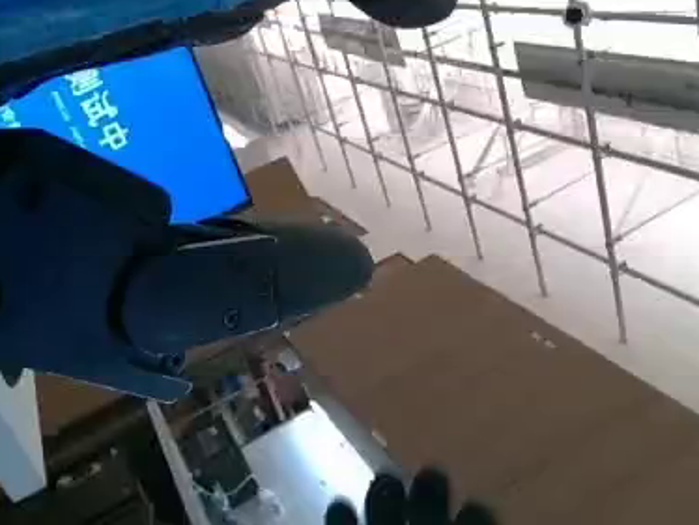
distance camera the point at (273,406)
[meters] Roughly is fine.
Looking through the camera, the point at (273,406) is about 3.6 m away.
I'd like the distance from the camera to the point at (2,441). [meters] Roughly is fine.
The z-distance from the camera to the point at (2,441) is 1.0 m.
If I'm looking through this camera, how far away is the point at (498,454), in meters? Roughly is fine.
The depth of the point at (498,454) is 2.7 m.
what depth is the point at (516,111) at
[meters] Roughly is fine.
Looking through the camera, the point at (516,111) is about 3.9 m away.
What distance separates the point at (610,195) from the camera, in meters? Roughly is fine.
Relative to the camera, the point at (610,195) sits at a depth of 3.6 m.
Next, the distance between the point at (542,40) and the point at (516,111). [meters] Roughly is fine.
Going straight from the point at (542,40) to the point at (516,111) covers 0.5 m.
Can you tell how far the point at (542,40) is from the camera, in meters? Roughly is fine.
Judging by eye, the point at (542,40) is 3.5 m from the camera.
